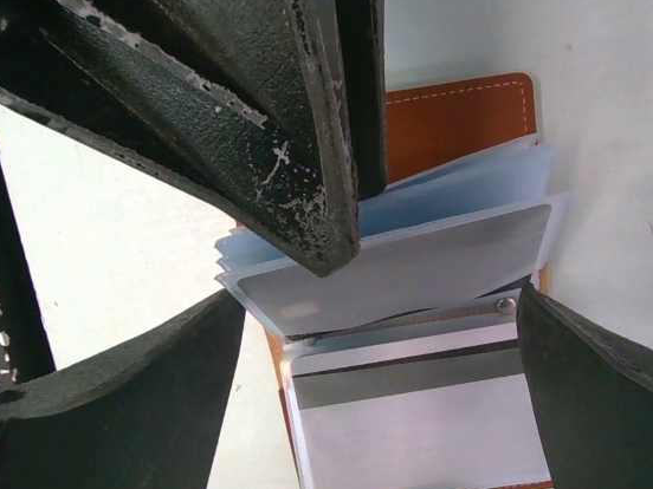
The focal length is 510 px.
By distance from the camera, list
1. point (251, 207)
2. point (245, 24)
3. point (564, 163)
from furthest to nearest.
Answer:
point (564, 163) → point (251, 207) → point (245, 24)

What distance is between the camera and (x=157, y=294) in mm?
196

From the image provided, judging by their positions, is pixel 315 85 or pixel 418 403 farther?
pixel 418 403

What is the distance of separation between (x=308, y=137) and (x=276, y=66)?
13mm

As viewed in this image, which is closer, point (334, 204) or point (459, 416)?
point (334, 204)

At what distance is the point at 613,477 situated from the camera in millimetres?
83

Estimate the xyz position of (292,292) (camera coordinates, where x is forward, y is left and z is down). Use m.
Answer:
(0.146, 0.009, 0.013)

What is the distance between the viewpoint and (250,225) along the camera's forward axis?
11.0cm

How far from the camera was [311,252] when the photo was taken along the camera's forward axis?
0.361 ft

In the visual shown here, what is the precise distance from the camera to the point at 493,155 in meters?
0.162

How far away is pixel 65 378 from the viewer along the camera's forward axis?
8.8 cm

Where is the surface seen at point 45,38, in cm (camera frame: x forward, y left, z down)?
(9.4, 4.9, -3.6)

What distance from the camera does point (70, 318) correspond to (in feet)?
0.663

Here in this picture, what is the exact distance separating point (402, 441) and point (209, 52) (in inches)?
5.65

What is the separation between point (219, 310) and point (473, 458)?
10.9 centimetres

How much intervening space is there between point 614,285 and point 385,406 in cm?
9.4

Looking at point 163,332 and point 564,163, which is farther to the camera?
point 564,163

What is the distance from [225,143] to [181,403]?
2.08 inches

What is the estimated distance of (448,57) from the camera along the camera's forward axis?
16.7 cm

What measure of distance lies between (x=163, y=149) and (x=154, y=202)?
9.2 centimetres

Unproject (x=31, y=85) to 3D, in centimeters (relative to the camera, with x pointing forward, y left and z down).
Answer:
(9.2, 5.0, -2.7)

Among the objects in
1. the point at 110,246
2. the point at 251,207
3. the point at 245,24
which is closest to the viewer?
the point at 245,24

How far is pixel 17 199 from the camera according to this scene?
195 millimetres
